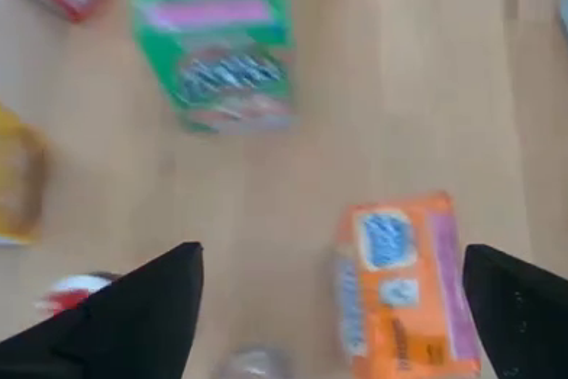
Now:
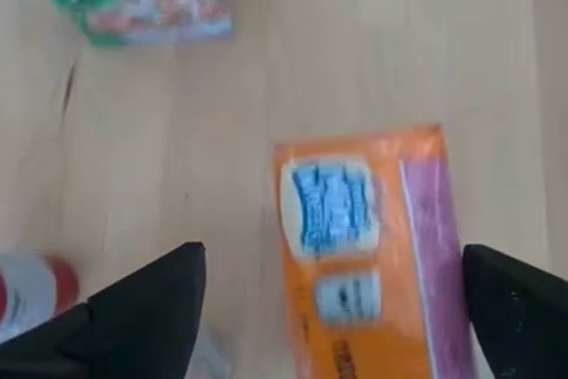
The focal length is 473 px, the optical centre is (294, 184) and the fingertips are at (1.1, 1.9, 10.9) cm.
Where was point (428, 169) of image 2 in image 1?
[444, 219]
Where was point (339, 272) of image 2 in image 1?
[393, 277]
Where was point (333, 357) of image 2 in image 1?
[392, 327]
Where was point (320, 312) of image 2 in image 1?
[382, 301]
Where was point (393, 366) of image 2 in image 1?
[426, 333]
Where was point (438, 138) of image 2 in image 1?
[447, 201]
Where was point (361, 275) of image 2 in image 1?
[406, 278]
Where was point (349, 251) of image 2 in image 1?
[399, 265]
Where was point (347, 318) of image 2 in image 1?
[398, 304]
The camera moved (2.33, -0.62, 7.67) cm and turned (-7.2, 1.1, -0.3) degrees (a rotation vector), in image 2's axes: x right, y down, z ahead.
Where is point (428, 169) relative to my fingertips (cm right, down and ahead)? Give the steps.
In image 1: (444, 219)
Lens distortion: small
Corrected for the turn = (444, 219) rotated by (7.2, -1.1, 0.3) degrees = (434, 160)
Shift in y = 160 − 169 = -9 px, too small to triangulate
Estimated depth ≈ 10.6 cm
Right of the camera = (x − centre x) × depth / focal length = (428 − 294) × 10.6 / 473 = 3.0 cm
Down from the camera = (y − centre y) × depth / focal length = (169 − 184) × 10.6 / 473 = -0.3 cm
From the fingertips = (right, down, depth) − fingertips = (3.0, -0.3, 10.6) − (1.1, 1.9, 10.9) = (1.9, -2.2, -0.3) cm
Between the fingers? no
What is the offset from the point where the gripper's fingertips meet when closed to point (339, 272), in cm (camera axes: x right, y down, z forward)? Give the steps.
In image 1: (393, 277)
Lens distortion: small
Corrected for the turn = (393, 277) rotated by (7.2, -1.1, 0.3) degrees = (382, 217)
Shift in y = 217 − 272 = -55 px
Pixels from centre = 217 − 184 = 33 px
Depth = (focal length × move down − pixels from centre × move ahead) / shift = (473 × (-0.62) − 33 × 7.67) / (-55) = (-293.26 − 253.11) / (-55) = -546.37 / (-55) = 9.9 cm
Right of the camera = (x − centre x) × depth / focal length = (339 − 294) × 9.9 / 473 = 0.9 cm
Down from the camera = (y − centre y) × depth / focal length = (272 − 184) × 9.9 / 473 = 1.8 cm
From the fingertips = (right, down, depth) − fingertips = (0.9, 1.8, 9.9) − (1.1, 1.9, 10.9) = (-0.2, -0.1, -1.0) cm
Between the fingers? yes
